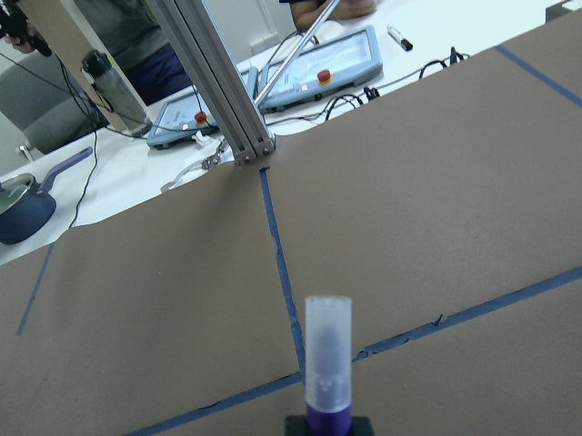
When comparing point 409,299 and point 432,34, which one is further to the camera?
point 432,34

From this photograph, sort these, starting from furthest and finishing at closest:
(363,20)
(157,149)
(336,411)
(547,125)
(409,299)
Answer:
(363,20) > (157,149) > (547,125) > (409,299) > (336,411)

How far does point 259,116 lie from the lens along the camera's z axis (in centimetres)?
62.1

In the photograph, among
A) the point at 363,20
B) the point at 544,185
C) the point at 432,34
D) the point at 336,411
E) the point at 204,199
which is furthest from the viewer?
the point at 363,20

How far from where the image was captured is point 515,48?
0.62 metres

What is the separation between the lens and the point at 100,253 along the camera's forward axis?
2.163ft

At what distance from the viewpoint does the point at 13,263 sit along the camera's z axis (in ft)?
2.43

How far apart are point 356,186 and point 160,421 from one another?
1.135 ft

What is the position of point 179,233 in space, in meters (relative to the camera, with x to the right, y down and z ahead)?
(-0.165, 0.025, 0.616)

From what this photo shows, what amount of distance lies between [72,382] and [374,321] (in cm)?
36.2

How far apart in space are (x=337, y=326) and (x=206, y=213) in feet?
1.68

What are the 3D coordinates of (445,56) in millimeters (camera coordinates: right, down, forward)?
(317, -332, 872)

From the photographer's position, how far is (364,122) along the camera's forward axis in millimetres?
636

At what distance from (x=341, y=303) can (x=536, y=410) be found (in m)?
0.26

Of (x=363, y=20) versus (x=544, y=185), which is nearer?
(x=544, y=185)

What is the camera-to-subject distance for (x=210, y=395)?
1.352 feet

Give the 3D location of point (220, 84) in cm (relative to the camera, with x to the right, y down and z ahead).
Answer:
(-9.9, -18.2, 58.0)

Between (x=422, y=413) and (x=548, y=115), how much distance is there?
15.13 inches

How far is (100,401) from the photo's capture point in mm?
457

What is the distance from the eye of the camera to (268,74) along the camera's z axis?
42.74 inches

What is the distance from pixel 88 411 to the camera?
454 millimetres

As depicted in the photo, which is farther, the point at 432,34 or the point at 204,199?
the point at 432,34

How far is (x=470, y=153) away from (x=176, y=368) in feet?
1.37
